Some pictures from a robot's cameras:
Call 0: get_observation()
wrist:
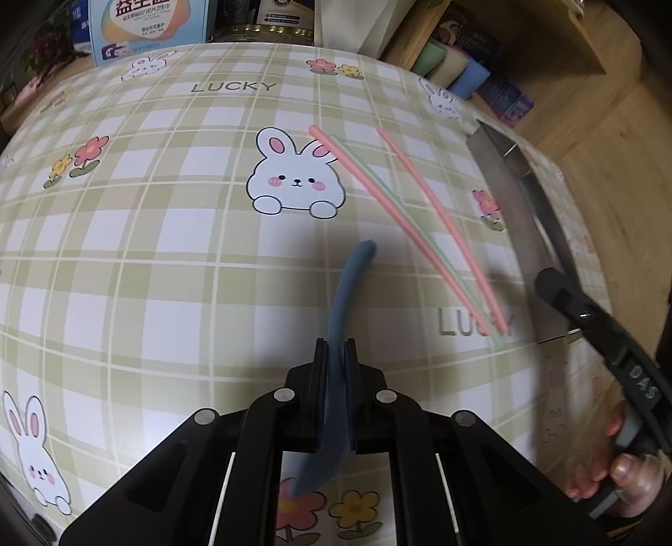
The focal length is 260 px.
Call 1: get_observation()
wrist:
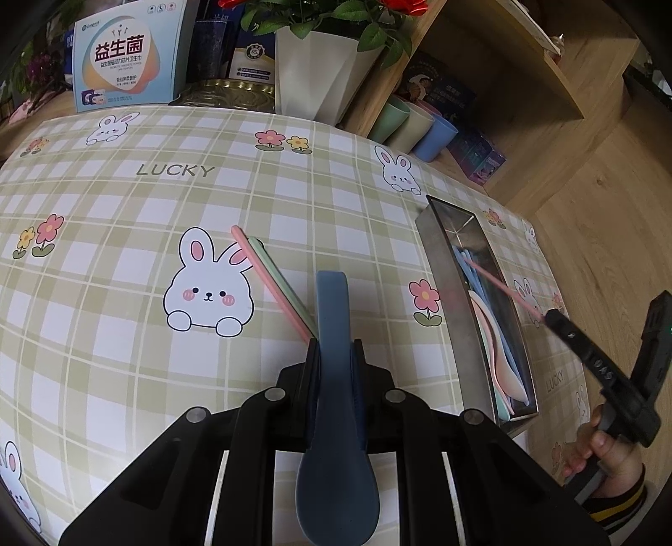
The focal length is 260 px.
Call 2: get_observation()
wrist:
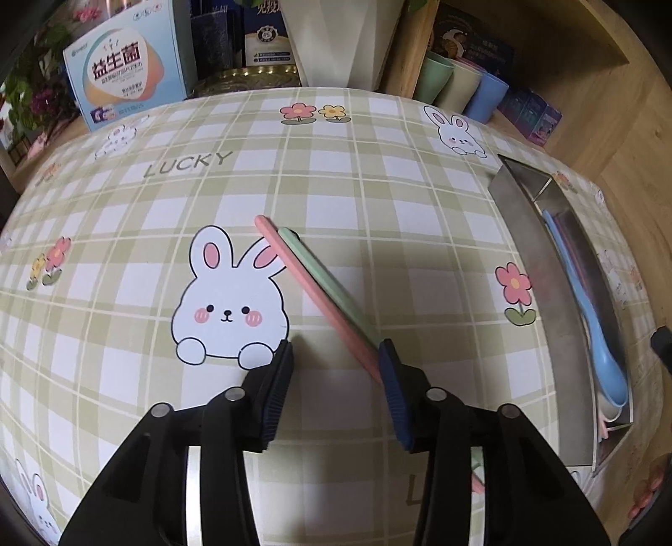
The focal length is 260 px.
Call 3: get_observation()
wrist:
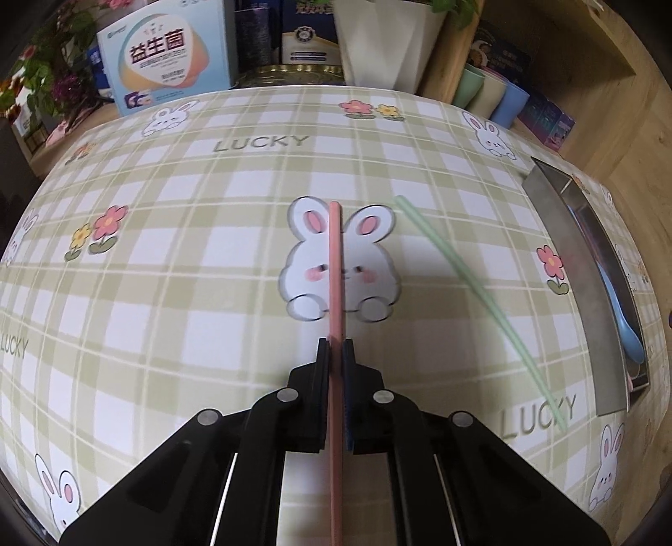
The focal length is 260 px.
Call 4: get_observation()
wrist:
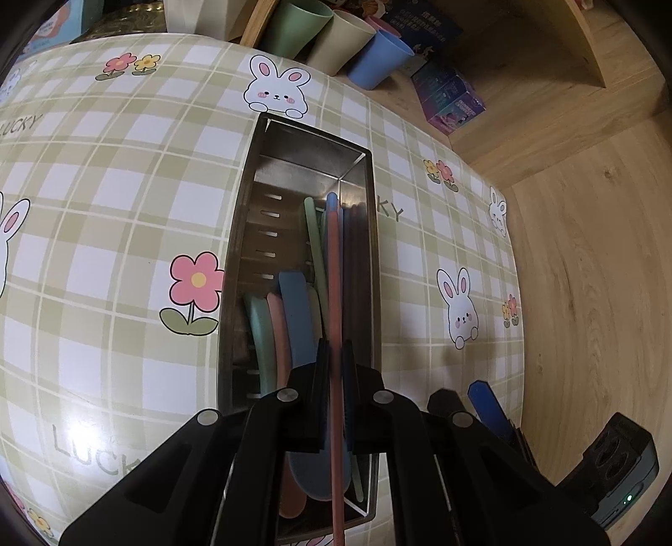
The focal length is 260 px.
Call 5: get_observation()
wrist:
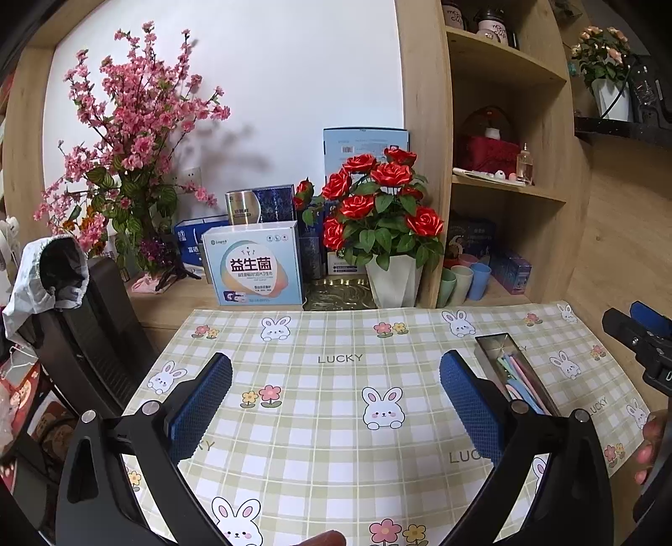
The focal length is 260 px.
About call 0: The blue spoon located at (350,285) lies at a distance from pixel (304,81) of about 25.4 cm.
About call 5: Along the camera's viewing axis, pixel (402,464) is 30.2 cm out.
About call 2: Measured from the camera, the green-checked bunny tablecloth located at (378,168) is 20.8 cm away.
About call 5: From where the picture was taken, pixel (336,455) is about 32.6 cm away.
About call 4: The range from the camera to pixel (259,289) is 16.7 cm.
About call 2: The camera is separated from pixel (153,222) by 16.0 cm.
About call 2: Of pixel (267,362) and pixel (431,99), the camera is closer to pixel (267,362).
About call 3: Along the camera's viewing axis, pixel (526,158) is 28.4 cm out.
